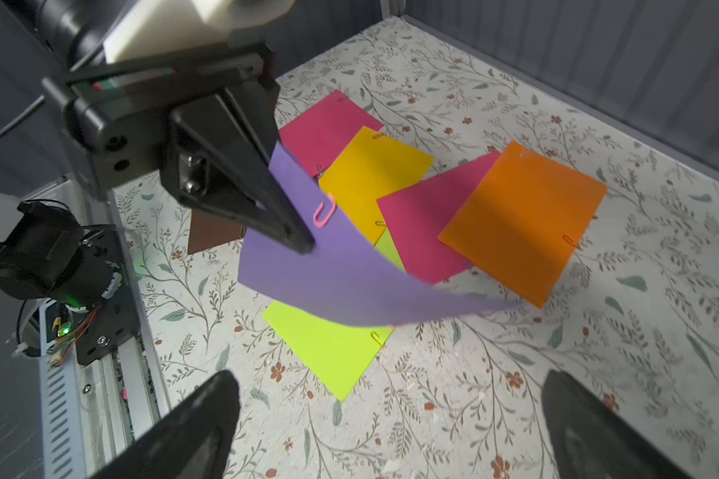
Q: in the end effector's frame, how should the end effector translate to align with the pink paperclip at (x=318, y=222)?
Left by 39 millimetres / up by 12 millimetres
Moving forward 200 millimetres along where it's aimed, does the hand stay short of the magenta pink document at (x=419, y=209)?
Yes
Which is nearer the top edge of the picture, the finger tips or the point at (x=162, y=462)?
The finger tips
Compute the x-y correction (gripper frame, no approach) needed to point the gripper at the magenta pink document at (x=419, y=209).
Right by 33 millimetres / down by 120 millimetres
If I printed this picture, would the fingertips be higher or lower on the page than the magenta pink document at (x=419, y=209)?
Lower
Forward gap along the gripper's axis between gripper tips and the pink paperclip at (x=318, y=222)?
About 75 millimetres
